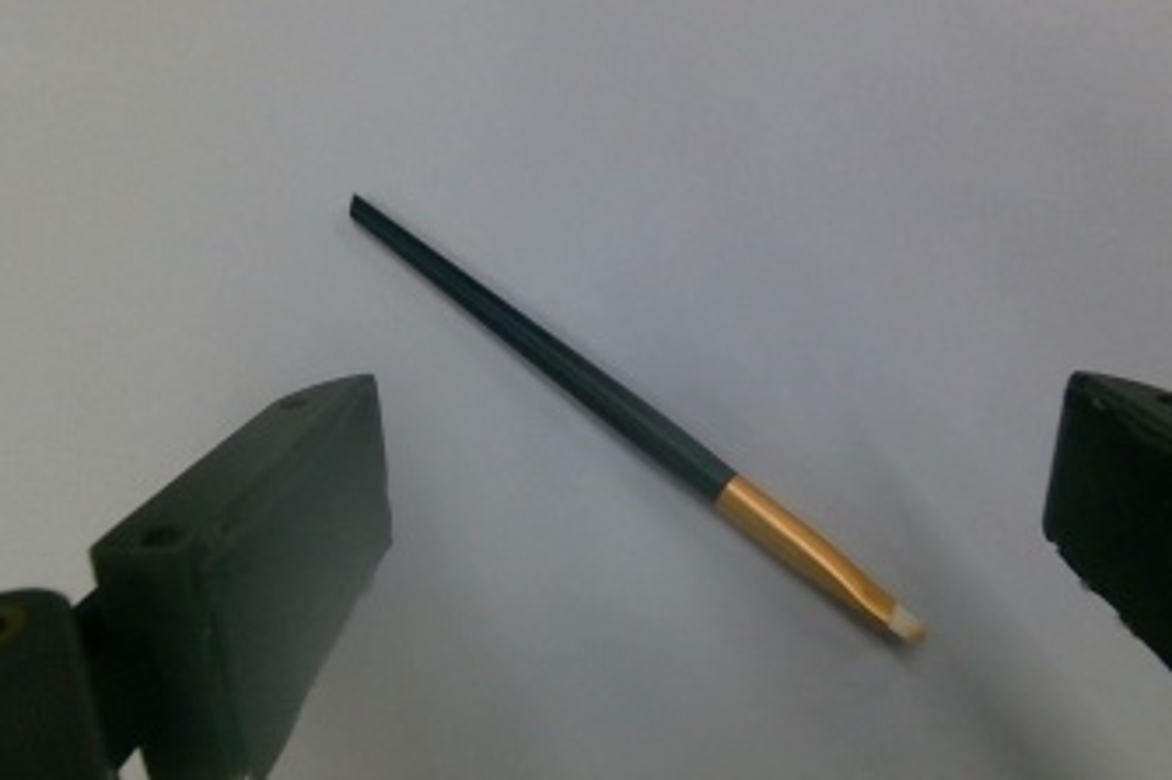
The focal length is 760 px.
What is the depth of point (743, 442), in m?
0.15
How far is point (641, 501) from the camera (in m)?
0.15
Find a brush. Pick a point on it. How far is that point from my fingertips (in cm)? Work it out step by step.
Where the fingertips would meet: pixel (708, 417), depth ≈ 11.2 cm
Brush: pixel (610, 400), depth ≈ 15.0 cm
Forward = object depth - fingertip depth = 15.0 - 11.2 = 3.8 cm
Right of the fingertips ≈ -1.6 cm
Down from the fingertips ≈ 0.0 cm
Straight-line distance = √(forward² + right² + down²) = √(3.8² + (-1.6)² + 0.0²) = 4.1 cm
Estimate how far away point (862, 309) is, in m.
0.16
